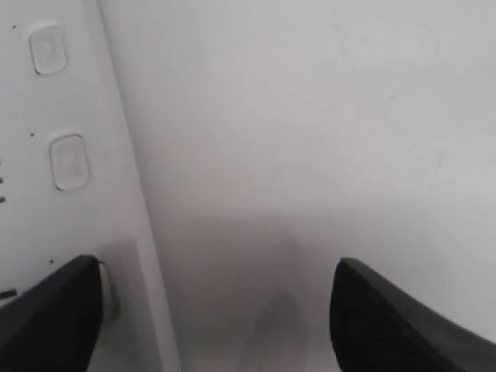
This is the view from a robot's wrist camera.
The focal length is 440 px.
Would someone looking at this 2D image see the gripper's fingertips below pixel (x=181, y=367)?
no

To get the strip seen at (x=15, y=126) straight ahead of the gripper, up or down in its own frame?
up

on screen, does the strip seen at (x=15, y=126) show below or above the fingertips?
above

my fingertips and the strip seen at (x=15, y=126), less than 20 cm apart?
yes

